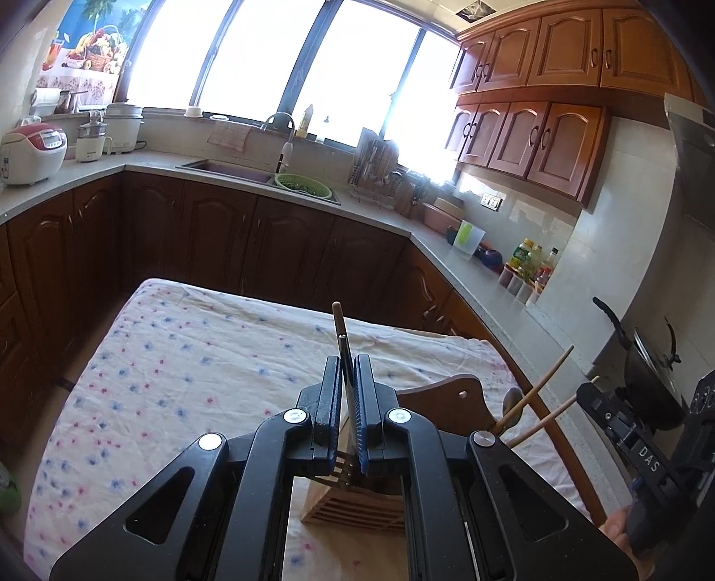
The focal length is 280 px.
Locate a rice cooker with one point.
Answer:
(31, 152)

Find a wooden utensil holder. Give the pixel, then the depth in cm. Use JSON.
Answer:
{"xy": [358, 510], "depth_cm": 16.1}

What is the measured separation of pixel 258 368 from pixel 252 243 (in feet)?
3.111

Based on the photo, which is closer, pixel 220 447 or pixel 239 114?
pixel 220 447

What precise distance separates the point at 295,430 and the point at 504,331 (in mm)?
699

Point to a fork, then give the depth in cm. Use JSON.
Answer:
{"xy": [344, 471], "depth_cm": 14.5}

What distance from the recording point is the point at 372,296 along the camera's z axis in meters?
1.411

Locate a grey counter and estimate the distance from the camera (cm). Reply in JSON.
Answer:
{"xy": [237, 183], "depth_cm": 103.9}

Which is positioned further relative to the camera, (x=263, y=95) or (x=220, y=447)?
(x=263, y=95)

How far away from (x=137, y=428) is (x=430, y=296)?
3.188ft

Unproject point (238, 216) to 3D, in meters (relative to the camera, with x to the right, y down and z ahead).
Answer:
(-0.460, -0.338, 1.113)

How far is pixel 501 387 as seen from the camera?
0.494 meters

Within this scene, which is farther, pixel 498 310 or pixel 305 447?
pixel 498 310

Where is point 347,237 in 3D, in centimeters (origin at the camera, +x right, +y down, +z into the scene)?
(1.8, -25.6, 123.9)

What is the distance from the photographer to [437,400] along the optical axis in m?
0.183

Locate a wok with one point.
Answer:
(648, 376)

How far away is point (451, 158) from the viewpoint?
1485 millimetres

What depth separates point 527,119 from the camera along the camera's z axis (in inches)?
34.31

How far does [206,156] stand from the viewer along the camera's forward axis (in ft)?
4.540

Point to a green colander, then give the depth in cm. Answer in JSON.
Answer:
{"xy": [304, 184], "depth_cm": 132.1}

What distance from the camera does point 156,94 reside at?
1.214m

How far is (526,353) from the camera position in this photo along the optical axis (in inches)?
21.79

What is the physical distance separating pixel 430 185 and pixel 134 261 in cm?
183.5
